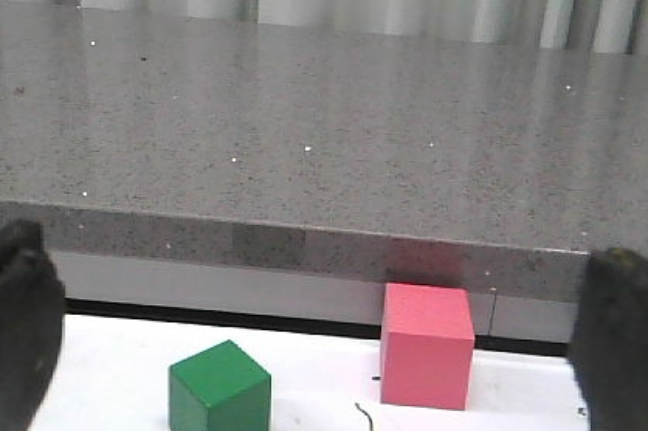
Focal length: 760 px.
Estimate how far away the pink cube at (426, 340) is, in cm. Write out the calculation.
Physical span ≈ 8.1 cm
Edge pixels: (421, 404), (432, 287)
Span in the image = √((432 - 421)² + (404 - 287)²) = 118 px
Distance from the camera = focal length × physical span / span in the image = 760 × 8.1 / 118 = 52.2 cm
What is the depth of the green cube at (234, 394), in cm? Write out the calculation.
Physical span ≈ 7.5 cm
Edge pixels: (170, 427), (270, 377)
Span in the image = √((270 - 170)² + (427 - 377)²) = 112 px
Distance from the camera = focal length × physical span / span in the image = 760 × 7.5 / 112 = 50.9 cm
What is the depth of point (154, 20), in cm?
114.3
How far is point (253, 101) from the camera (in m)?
0.834
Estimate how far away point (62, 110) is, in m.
0.769
